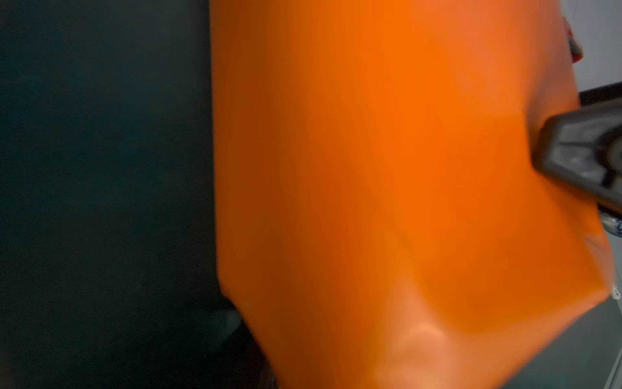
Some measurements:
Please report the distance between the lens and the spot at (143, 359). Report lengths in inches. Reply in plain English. Measured from the camera, the spot at (143, 359) is 3.0 in away.
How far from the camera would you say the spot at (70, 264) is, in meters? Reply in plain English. The camera is separated from the spot at (70, 264) by 0.069 m.
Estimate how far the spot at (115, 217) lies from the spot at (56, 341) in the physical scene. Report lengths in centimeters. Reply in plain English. The Euclidean distance from the spot at (56, 341) to the spot at (115, 217) measures 3.7 cm.
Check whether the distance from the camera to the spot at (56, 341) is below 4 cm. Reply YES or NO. NO
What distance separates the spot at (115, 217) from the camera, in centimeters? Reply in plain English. The spot at (115, 217) has a depth from the camera of 7.6 cm.
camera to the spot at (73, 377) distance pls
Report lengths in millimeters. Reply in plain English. The depth of the spot at (73, 377) is 67 mm.
